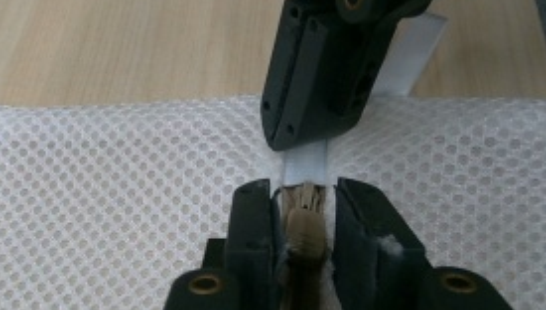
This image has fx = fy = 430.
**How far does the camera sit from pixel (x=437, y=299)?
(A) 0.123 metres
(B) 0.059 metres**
B

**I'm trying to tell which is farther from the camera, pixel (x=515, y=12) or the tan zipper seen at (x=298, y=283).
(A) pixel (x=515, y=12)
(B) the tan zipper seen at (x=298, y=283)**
A

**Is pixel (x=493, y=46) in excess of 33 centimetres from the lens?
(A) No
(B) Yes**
A

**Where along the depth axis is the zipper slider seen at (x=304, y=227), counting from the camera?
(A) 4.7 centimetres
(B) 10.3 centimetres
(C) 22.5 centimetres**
B

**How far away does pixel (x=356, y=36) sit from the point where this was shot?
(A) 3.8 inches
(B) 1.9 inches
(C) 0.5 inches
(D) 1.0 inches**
A

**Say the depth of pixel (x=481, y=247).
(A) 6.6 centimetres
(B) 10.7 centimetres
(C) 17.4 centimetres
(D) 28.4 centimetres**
B

